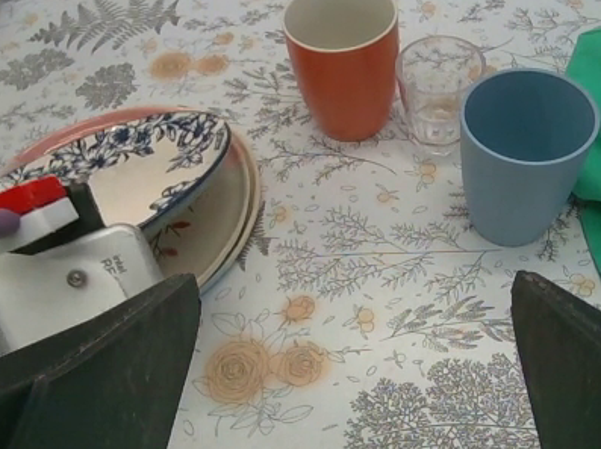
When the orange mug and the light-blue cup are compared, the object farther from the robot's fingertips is the orange mug.
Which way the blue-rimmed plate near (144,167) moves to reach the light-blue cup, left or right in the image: right.
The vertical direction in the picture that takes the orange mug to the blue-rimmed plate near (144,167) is down.
